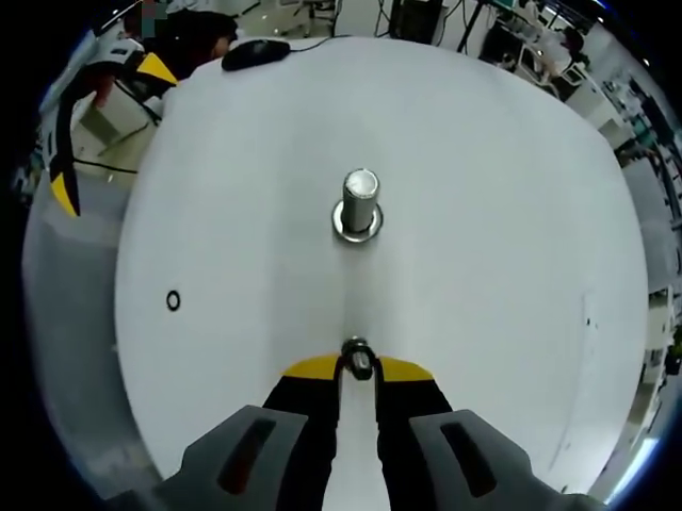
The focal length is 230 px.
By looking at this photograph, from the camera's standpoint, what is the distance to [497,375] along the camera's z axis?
0.149 metres

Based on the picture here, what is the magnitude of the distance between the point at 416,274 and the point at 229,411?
0.190m

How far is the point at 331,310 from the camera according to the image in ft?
0.517

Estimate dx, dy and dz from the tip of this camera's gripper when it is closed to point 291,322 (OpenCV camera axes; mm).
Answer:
(-46, -17, 29)

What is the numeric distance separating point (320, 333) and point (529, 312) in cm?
19.1

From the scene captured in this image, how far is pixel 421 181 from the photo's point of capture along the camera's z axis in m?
0.181

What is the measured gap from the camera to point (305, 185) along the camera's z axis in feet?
0.578

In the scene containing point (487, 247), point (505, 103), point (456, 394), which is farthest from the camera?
point (505, 103)

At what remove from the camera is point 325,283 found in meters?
0.161

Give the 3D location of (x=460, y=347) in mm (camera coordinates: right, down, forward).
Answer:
(88, 69, 154)

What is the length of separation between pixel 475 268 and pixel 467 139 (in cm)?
14.2

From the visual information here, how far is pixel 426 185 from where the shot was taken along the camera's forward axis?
0.180 m

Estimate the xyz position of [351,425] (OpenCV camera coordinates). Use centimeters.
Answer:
(0.1, 12.6, 14.0)

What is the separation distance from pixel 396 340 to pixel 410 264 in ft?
0.187

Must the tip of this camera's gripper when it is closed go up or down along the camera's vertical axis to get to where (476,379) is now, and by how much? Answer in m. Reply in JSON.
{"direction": "down", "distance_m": 0.038}

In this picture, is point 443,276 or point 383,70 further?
point 383,70

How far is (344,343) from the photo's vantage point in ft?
0.502

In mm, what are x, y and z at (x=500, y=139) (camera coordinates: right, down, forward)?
(183, -146, 200)

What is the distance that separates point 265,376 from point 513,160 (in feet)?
1.083

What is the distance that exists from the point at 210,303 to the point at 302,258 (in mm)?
85

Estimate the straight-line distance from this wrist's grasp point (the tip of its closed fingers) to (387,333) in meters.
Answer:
0.039

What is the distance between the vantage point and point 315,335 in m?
0.154

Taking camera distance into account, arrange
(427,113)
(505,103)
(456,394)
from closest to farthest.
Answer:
(456,394), (427,113), (505,103)

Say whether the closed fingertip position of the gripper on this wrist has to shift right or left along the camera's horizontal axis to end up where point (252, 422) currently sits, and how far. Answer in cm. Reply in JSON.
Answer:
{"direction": "left", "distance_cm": 3.3}

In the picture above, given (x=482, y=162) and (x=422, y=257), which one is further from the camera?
(x=482, y=162)

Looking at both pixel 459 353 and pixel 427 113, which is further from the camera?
pixel 427 113

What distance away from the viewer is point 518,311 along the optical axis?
16.0 centimetres
